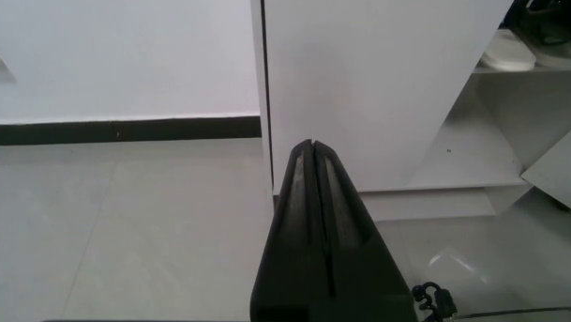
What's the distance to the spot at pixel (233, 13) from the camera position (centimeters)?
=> 60.6 centimeters
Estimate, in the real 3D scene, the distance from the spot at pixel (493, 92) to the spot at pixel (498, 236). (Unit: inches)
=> 13.3 inches
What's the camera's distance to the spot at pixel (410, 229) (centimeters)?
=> 71.5 centimeters
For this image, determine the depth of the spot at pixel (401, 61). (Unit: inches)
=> 14.7 inches
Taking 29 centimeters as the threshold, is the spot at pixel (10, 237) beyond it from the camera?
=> yep
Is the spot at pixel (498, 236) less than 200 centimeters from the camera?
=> yep
